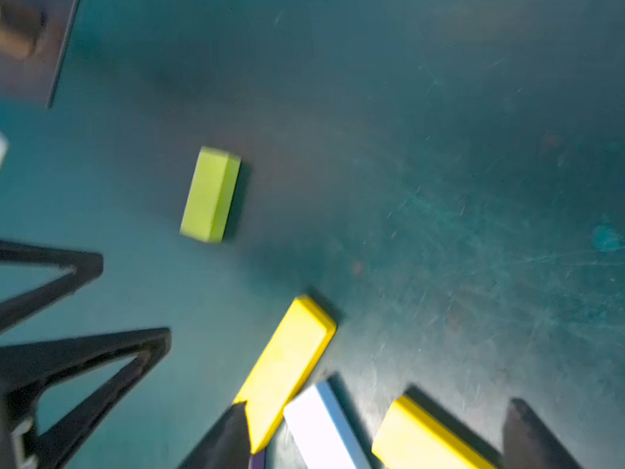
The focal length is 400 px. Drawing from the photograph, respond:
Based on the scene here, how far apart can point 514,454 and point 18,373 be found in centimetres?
17.4

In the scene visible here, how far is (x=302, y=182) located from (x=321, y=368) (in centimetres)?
11.8

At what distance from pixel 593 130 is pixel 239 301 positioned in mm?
251

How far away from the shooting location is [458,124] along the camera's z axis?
0.756 feet

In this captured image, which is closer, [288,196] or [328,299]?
[328,299]

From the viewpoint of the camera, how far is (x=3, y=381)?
0.166m

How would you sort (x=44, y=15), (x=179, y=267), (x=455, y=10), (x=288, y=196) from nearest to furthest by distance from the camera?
(x=455, y=10)
(x=288, y=196)
(x=179, y=267)
(x=44, y=15)

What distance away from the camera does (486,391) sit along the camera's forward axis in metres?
0.212

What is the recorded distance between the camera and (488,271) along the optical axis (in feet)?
0.708

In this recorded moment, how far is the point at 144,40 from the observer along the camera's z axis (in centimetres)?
39.2

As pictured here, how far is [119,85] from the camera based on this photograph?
403 mm

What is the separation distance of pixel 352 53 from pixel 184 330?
23.3cm

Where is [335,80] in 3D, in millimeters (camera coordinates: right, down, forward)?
(18, -103, 279)

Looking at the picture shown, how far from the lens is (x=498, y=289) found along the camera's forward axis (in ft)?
0.696

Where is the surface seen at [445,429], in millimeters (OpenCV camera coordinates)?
(75, 100, 218)

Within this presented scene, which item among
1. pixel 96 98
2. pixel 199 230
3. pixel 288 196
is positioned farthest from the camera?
pixel 96 98

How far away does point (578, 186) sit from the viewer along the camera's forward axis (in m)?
0.194

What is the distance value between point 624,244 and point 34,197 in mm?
520

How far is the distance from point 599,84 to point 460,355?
158mm

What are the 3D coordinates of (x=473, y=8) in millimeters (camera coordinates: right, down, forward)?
(101, -132, 230)

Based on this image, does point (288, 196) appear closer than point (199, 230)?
Yes

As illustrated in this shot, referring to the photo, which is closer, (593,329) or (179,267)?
(593,329)

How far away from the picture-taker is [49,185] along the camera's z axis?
0.445 metres
